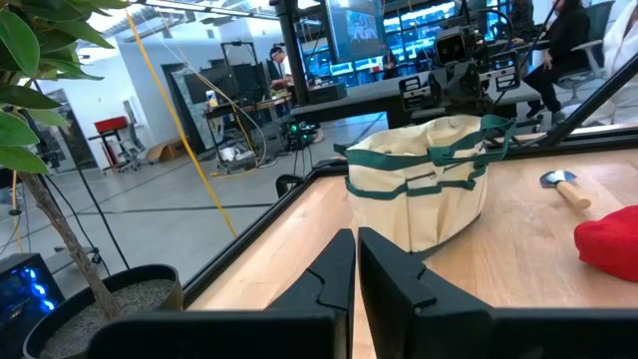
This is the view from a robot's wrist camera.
<question>I'd like the distance from the camera to the spot at pixel (x=178, y=27). In mm, please. Leave out the unit.</question>
<answer>4741</answer>
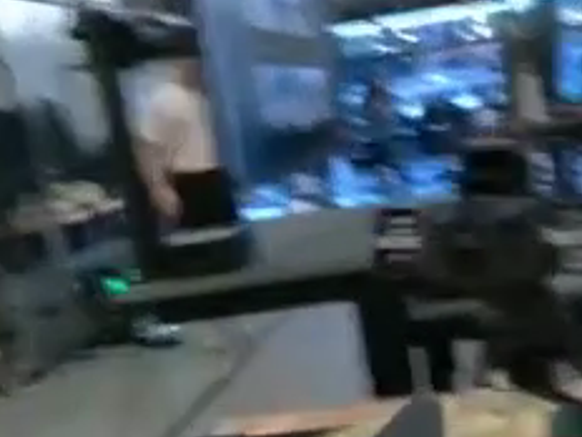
<question>I'd like the distance from the camera to the spot at pixel (x=480, y=59). In mm, please. Leave out the unit.</question>
<answer>4712</answer>
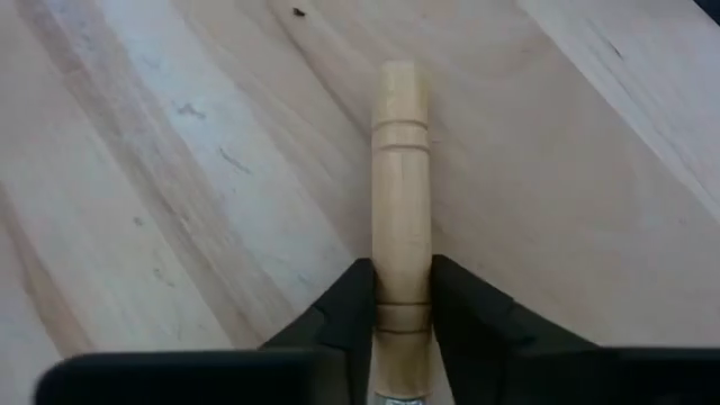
<question>I'd like the distance from the camera to the spot at pixel (x=285, y=261). In mm, please. Leave out the unit.</question>
<answer>110</answer>
